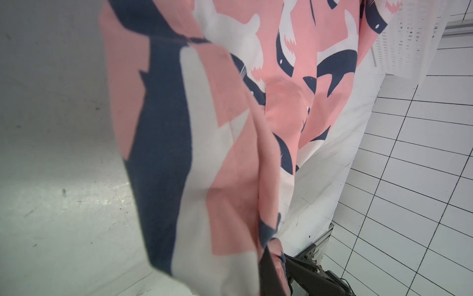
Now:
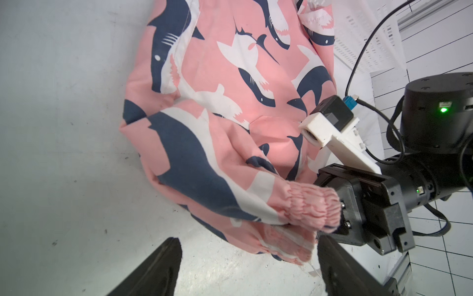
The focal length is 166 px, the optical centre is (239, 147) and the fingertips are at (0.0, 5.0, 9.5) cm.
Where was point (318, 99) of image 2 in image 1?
[332, 89]
